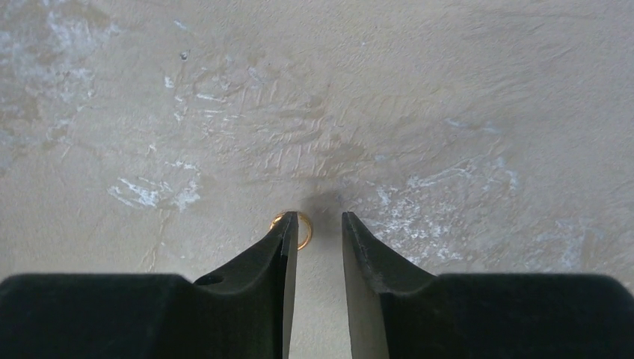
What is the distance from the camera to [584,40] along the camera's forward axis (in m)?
0.14

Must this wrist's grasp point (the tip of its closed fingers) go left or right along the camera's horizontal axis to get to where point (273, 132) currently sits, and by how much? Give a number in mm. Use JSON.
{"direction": "left", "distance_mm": 22}

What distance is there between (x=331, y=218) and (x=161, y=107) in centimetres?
9.7

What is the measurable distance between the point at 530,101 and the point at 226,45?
143mm

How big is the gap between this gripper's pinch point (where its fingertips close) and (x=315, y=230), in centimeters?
1.8

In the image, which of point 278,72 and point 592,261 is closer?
point 278,72

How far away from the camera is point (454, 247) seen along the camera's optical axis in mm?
168

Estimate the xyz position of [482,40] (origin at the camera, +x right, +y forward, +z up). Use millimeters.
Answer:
(72, 145, 65)

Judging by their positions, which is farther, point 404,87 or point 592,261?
point 592,261

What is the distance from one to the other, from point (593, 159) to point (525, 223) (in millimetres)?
44

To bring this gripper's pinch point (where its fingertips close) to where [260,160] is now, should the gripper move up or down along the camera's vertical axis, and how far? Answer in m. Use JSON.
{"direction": "up", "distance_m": 0.027}

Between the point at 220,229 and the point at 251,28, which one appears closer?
the point at 251,28

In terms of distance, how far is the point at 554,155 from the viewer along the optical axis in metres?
0.16

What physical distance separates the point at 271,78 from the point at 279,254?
88 millimetres

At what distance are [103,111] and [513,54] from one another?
0.19 m

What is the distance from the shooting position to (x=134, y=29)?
0.14 metres

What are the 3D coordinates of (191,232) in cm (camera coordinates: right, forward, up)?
(-6.8, 16.6, -2.5)

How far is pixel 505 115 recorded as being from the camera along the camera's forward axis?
15.2cm

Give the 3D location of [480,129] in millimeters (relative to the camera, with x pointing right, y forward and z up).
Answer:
(75, 154, 26)

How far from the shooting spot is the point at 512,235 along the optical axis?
0.17 meters

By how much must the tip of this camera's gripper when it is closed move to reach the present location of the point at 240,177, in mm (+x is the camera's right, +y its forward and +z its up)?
(-39, 10, 19)

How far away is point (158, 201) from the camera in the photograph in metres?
0.16

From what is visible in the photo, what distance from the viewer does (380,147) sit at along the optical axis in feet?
0.51

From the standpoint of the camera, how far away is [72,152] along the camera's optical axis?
15.7cm
